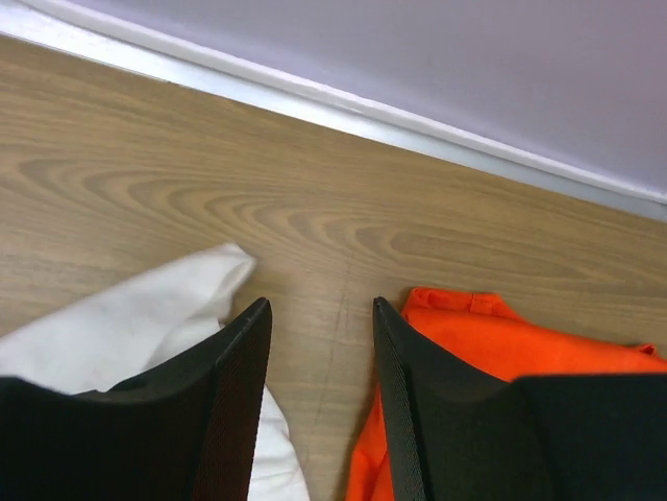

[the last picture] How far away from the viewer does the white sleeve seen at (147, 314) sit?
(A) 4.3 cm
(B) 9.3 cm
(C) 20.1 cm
C

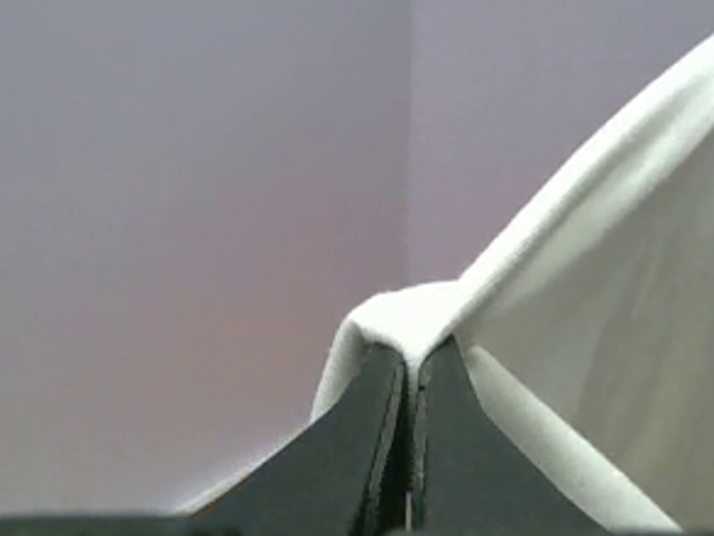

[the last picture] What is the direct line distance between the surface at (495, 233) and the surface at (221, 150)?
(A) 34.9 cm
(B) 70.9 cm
A

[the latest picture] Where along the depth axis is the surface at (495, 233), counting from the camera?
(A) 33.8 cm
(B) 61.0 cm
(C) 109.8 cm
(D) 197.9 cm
C

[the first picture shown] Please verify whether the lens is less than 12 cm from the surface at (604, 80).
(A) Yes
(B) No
B

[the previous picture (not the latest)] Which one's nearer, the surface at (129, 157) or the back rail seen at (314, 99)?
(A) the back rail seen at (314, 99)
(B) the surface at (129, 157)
B

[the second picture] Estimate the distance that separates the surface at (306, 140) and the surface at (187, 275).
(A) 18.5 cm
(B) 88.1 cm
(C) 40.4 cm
A

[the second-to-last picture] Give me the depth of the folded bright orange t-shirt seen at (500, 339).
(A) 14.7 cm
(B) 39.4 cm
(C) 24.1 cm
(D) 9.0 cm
C

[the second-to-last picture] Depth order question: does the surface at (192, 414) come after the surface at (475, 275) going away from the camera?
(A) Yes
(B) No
B

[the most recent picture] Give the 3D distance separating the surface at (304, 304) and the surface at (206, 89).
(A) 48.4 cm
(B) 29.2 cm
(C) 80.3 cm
B

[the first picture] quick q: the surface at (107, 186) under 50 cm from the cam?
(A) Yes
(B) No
A

